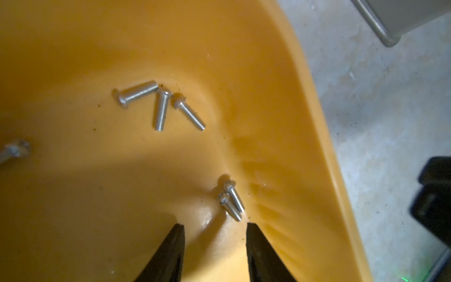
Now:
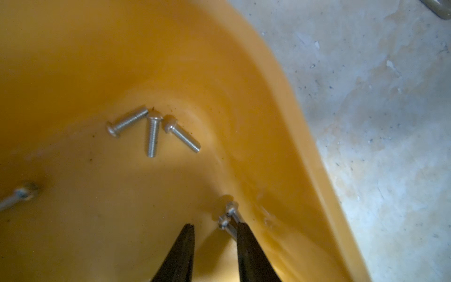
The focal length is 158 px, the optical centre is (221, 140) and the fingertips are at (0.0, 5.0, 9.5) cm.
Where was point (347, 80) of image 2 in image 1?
[322, 82]
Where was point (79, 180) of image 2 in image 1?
[81, 148]
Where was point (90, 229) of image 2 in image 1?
[90, 200]
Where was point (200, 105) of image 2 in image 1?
[208, 87]
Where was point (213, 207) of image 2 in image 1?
[214, 184]
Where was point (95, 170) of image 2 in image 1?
[100, 139]
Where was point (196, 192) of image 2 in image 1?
[200, 169]
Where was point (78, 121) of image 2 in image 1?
[84, 89]
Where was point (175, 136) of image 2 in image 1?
[182, 114]
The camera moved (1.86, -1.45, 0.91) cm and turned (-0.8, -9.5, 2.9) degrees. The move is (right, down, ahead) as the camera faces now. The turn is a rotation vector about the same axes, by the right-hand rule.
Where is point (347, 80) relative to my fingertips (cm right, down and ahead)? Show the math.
Same point in image 1: (322, 82)
Lens distortion: small, but non-square pixels can throw off triangulation
Estimated depth ≈ 12.0 cm
Right of the camera ≈ 9.6 cm
Down from the camera ≈ -4.3 cm
From the fingertips = (right, down, depth) − fingertips = (9.6, -4.3, 12.0) − (0.0, 5.0, 9.5) = (9.6, -9.3, 2.5) cm
Would the fingertips close on that exact spot? no
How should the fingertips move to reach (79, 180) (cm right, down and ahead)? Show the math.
Same point in image 1: (81, 148)
Lens distortion: small
With the camera's turn undone = (81, 148) rotated by (0.8, 9.5, -2.9) degrees = (123, 151)
Parallax in x = 123 − 79 = 44 px
Pixels from centre = 123 − 221 = -98 px
Depth = (focal length × move right − pixels from centre × move ahead) / parallax = (158 × 1.86 − (-98) × 0.91) / 44 = (293.88 − (-89.18)) / 44 = 383.06 / 44 = 8.7 cm
Right of the camera = (x − centre x) × depth / focal length = (79 − 221) × 8.7 / 158 = -7.8 cm
Down from the camera = (y − centre y) × depth / focal length = (180 − 140) × 8.7 / 158 = 2.2 cm
From the fingertips = (right, down, depth) − fingertips = (-7.8, 2.2, 8.7) − (0.0, 5.0, 9.5) = (-7.8, -2.8, -0.8) cm
Would the fingertips close on that exact spot? no
